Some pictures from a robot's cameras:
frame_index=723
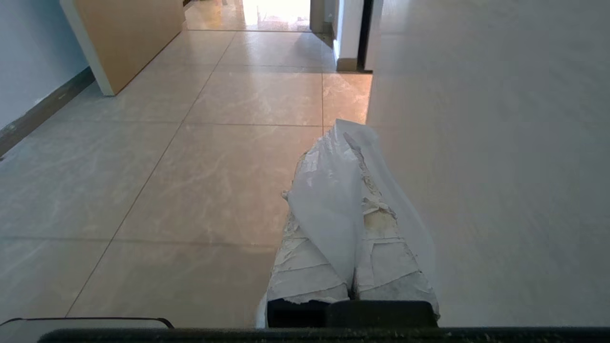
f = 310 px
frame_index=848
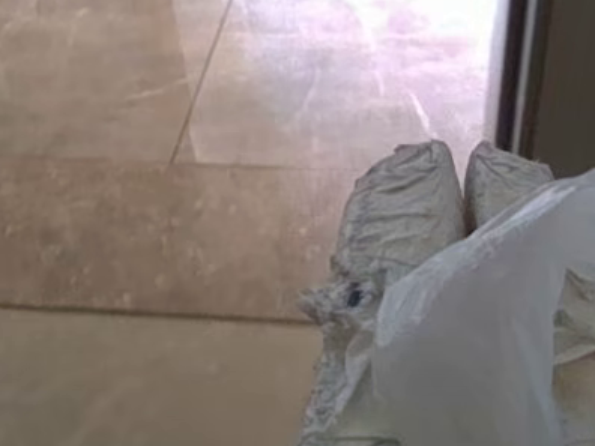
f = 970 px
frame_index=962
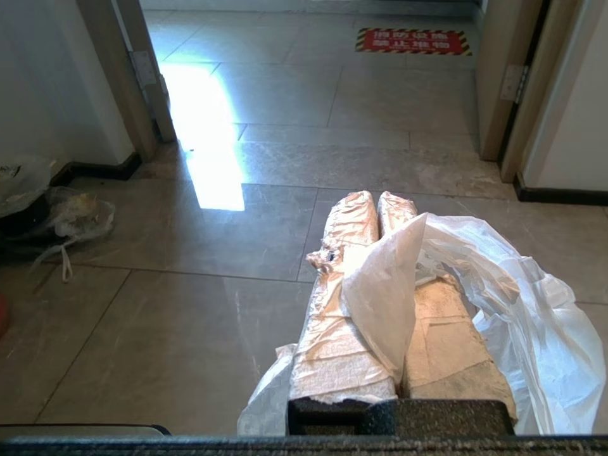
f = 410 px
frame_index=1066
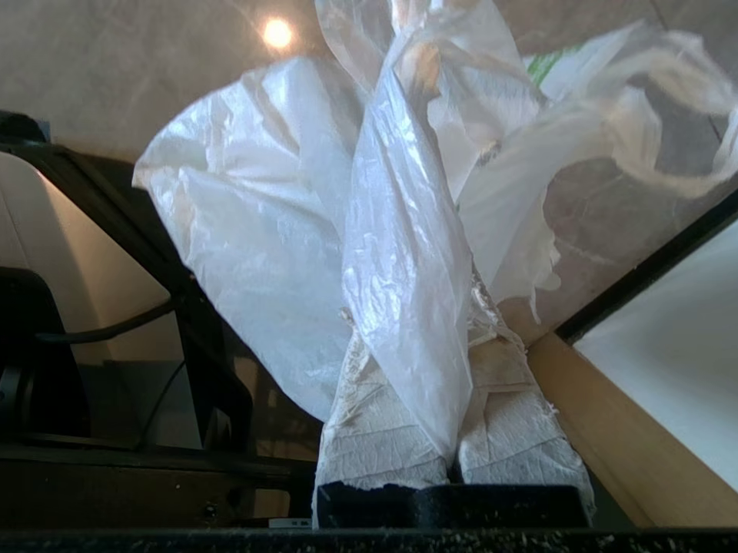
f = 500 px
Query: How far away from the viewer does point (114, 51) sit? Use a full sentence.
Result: Point (114, 51) appears at a camera distance of 58.7 centimetres.
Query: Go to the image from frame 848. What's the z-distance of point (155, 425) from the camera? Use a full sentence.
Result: Looking through the camera, point (155, 425) is about 92.3 centimetres away.
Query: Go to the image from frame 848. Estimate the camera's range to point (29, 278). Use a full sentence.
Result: From the look of it, point (29, 278) is 107.5 centimetres from the camera.
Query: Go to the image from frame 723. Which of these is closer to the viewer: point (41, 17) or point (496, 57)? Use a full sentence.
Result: Comparing point (41, 17) and point (496, 57), the smaller distance from the camera belongs to point (496, 57).
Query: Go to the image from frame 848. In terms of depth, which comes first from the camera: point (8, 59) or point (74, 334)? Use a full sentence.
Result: Between point (8, 59) and point (74, 334), the lens is nearest to point (74, 334).
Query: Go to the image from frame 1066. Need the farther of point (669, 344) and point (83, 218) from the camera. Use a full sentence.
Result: Between point (669, 344) and point (83, 218), the one lying at greater depth is point (669, 344).
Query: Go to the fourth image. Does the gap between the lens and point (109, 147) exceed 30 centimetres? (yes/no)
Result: Yes
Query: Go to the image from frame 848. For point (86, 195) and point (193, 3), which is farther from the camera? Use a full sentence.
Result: When point (86, 195) and point (193, 3) are compared by camera distance, the farther is point (193, 3).
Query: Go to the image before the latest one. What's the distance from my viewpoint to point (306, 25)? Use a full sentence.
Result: From where the picture was taken, point (306, 25) is about 250.5 centimetres away.
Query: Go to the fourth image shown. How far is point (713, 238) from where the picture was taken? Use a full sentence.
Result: From the lens, point (713, 238) is about 74.0 centimetres away.
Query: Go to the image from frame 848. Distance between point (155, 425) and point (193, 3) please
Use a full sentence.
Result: distance from point (155, 425) to point (193, 3) is roughly 79.0 centimetres
